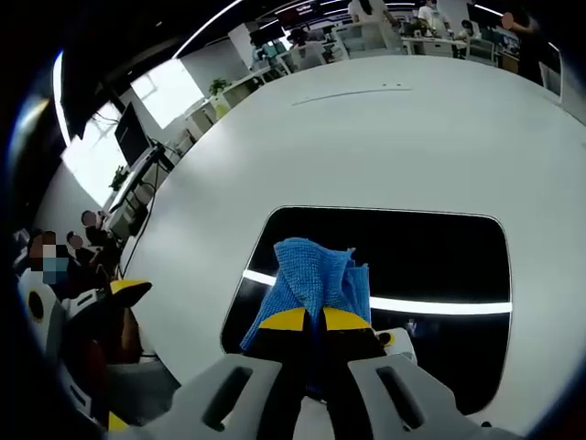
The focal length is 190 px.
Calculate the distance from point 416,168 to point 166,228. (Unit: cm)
~43.4 centimeters

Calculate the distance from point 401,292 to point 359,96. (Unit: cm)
~40.2 centimeters

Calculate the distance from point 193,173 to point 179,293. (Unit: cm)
~33.6 centimeters

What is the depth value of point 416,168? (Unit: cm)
~17.8 centimeters

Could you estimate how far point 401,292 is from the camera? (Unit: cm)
~11.7 centimeters

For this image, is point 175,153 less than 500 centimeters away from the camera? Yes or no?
Yes

